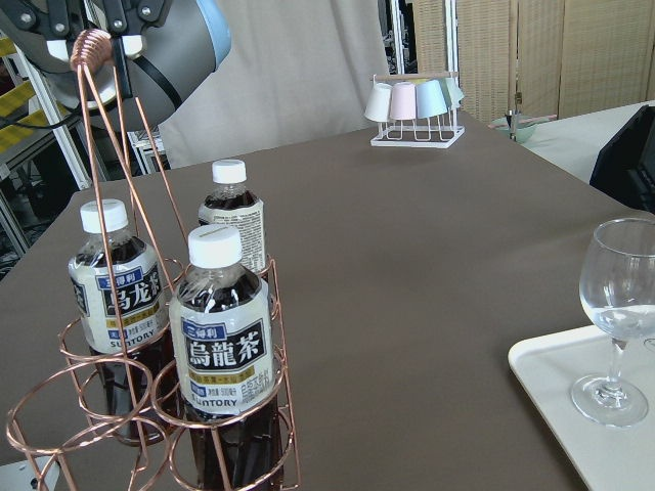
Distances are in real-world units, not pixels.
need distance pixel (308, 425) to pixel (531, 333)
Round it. Around 12 in.
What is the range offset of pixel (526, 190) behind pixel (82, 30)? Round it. Around 25 in.
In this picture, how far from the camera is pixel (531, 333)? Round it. Around 23 in.
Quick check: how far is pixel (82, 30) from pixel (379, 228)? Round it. Around 26 in.
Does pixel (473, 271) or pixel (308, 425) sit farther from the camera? Pixel (473, 271).
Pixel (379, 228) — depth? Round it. Around 36 in.
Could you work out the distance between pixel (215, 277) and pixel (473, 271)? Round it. Around 21 in.
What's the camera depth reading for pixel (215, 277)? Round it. Around 11 in.
